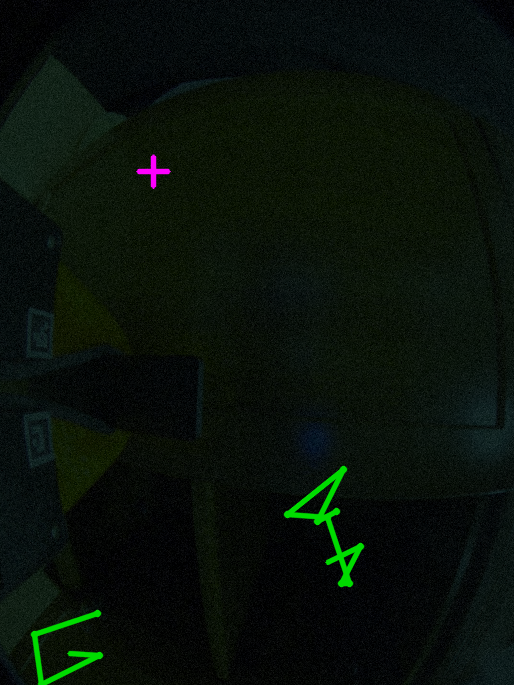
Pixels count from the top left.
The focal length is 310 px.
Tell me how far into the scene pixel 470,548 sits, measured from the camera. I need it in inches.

That's 5 inches.

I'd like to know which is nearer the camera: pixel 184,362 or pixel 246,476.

Pixel 184,362, it seems.

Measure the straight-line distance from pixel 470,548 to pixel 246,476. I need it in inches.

Somewhere around 8 inches.

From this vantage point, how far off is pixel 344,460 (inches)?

5 inches or so.

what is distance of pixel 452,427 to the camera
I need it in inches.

The depth is 5 inches.

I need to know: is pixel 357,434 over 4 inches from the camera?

yes

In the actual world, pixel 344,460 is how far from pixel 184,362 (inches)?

Roughly 4 inches.

